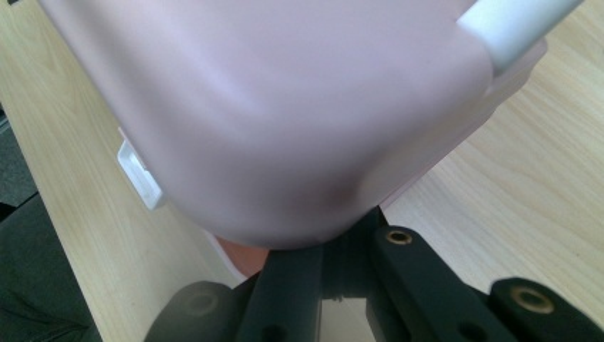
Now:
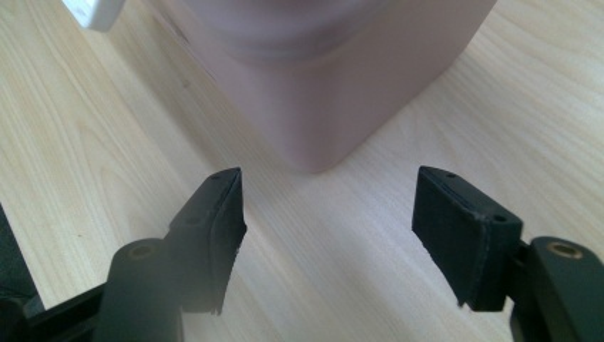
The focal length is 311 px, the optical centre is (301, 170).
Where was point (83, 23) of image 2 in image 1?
[149, 206]
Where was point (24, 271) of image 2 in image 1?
[81, 307]
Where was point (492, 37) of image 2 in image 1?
[450, 153]
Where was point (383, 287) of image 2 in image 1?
out of view
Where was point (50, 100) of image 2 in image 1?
[106, 191]
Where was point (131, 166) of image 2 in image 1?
[169, 249]
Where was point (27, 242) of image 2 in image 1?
[95, 307]
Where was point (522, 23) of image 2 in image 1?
[475, 142]
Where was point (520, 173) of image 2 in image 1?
[463, 271]
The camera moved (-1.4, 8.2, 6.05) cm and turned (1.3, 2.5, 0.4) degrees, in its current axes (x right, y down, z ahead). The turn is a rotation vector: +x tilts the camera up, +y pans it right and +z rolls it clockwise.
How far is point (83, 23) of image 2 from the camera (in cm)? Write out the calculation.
Same point in image 1: (149, 206)
Lens distortion: small
Without the rotation = (149, 206) rotated by (-1.3, -2.5, -0.4) degrees = (132, 215)
Shift in y = 215 − 23 = 192 px
Pixels from centre = 215 − 170 = 45 px
Depth = (focal length × move down − pixels from centre × move ahead) ÷ shift = (311 × 8.2 − 45 × 6.05) ÷ 192 = (2550.2 − 272.25) ÷ 192 = 2277.95 ÷ 192 = 11.9 cm
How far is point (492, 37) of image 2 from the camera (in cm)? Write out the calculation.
Same point in image 1: (450, 153)
Lens distortion: small
Without the rotation = (450, 153) rotated by (-1.3, -2.5, -0.4) degrees = (433, 159)
Shift in y = 159 − 37 = 122 px
Pixels from centre = 159 − 170 = -11 px
Depth = (focal length × move down − pixels from centre × move ahead) ÷ shift = (311 × 8.2 − (-11) × 6.05) ÷ 122 = (2550.2 − (-66.55)) ÷ 122 = 2616.75 ÷ 122 = 21.4 cm
